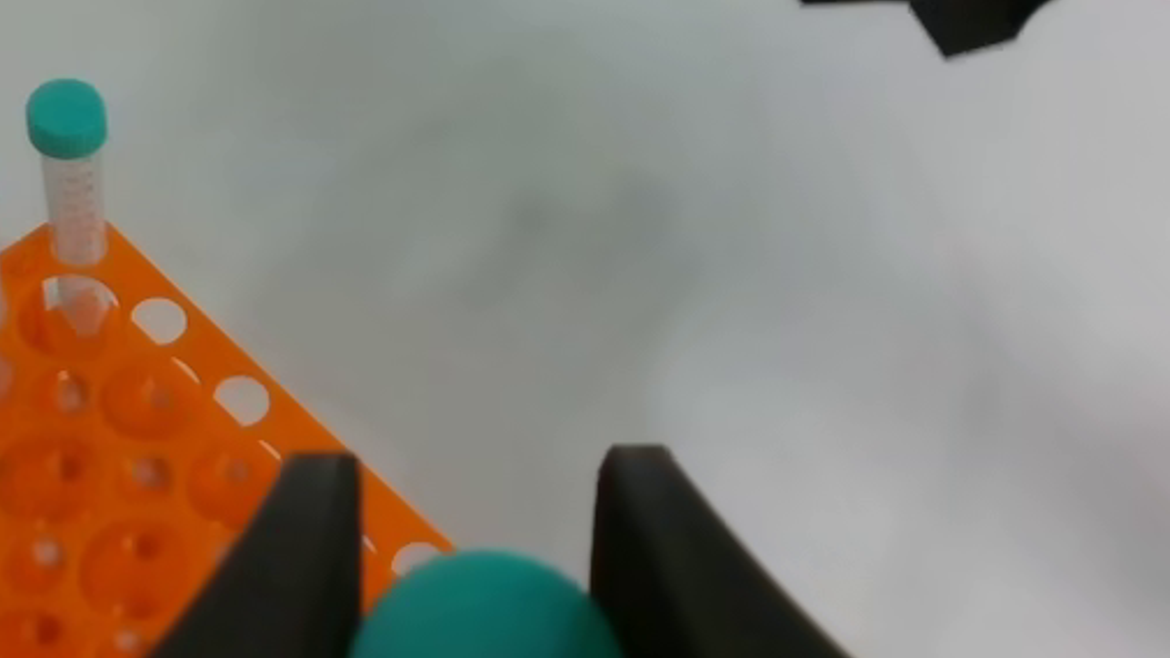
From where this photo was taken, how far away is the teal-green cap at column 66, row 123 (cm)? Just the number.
36.0
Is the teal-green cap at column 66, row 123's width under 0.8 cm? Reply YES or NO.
NO
